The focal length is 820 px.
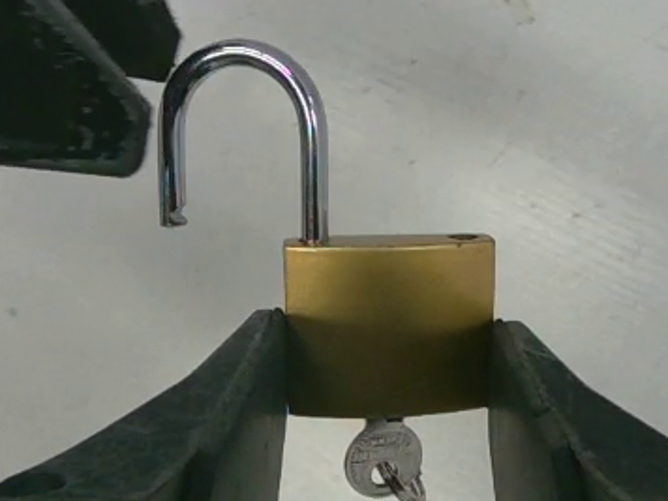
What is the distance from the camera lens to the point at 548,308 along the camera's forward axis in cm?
32.1

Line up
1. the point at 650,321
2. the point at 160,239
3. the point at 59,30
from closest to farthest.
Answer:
the point at 59,30
the point at 650,321
the point at 160,239

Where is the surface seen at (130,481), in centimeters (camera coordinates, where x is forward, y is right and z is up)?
(7.8, -1.9, -2.1)

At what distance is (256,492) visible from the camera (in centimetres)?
10.9

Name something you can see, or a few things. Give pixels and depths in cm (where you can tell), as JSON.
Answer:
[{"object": "small silver key", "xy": [383, 455], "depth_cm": 15.4}, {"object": "open silver shackle", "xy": [246, 85]}, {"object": "brass padlock", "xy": [393, 288], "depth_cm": 13.7}]

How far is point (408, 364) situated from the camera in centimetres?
14.0

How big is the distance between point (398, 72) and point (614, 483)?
29.3 cm

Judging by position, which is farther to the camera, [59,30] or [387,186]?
[387,186]

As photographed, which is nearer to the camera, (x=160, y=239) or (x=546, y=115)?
(x=546, y=115)

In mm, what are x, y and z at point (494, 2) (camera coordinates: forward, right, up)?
(339, 68, 105)

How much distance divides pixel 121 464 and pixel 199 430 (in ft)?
0.038

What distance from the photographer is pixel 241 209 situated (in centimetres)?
36.4

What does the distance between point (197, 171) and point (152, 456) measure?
0.296 meters

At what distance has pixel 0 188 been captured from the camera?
1.323ft

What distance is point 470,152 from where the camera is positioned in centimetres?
33.6

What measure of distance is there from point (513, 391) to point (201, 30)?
306mm

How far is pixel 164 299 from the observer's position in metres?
0.372

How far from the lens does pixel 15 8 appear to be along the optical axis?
0.117m
